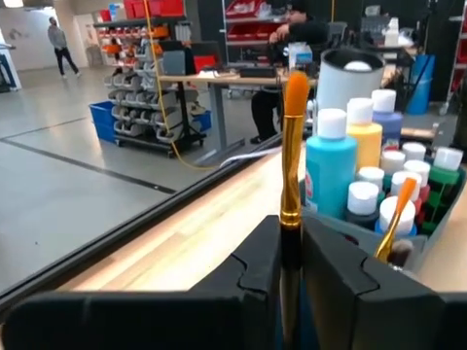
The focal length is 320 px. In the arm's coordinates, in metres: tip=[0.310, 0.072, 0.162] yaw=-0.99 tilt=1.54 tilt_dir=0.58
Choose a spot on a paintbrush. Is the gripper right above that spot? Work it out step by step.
Paintbrush: pixel (291, 146)
Spot straight below the gripper: (291, 232)
Error right in the picture ≈ -0.001 m
Error up in the picture ≈ 0.000 m
Picture right, in the arm's axes = (cos(yaw), sin(yaw)) = (cos(-0.99), sin(-0.99)) = (0.549, -0.836)
Picture up, in the arm's axes = (-sin(yaw), cos(yaw)) = (0.836, 0.549)
Move = error right * picture right + error up * picture up = -0.001 * (0.549, -0.836) + 0.000 * (0.836, 0.549) = (-0.001, 0.001) m
New position = tip + move = (0.310, 0.072) + (-0.001, 0.001) = (0.309, 0.073) m
Distance to move = sqrt((-0.001)^2 + 0.001^2) = 0.001 m
Lined up (within 0.02 m)? 0.001 < 0.02, so yes
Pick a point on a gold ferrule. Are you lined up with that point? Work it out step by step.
Gold ferrule: pixel (290, 199)
Spot straight below the gripper: (291, 232)
Error right in the picture ≈ -0.001 m
Error up in the picture ≈ -0.005 m, after correcting for the viewing angle (in raw pixels, the point is above the landing spot)
Picture right, in the arm's axes = (cos(yaw), sin(yaw)) = (cos(-0.99), sin(-0.99)) = (0.549, -0.836)
Picture up, in the arm's axes = (-sin(yaw), cos(yaw)) = (0.836, 0.549)
Move = error right * picture right + error up * picture up = -0.001 * (0.549, -0.836) + (-0.005) * (0.836, 0.549) = (-0.005, -0.002) m
New position = tip + move = (0.310, 0.072) + (-0.005, -0.002) = (0.305, 0.070) m
Distance to move = sqrt((-0.005)^2 + (-0.002)^2) = 0.005 m
Lined up (within 0.02 m)? 0.005 < 0.02, so yes
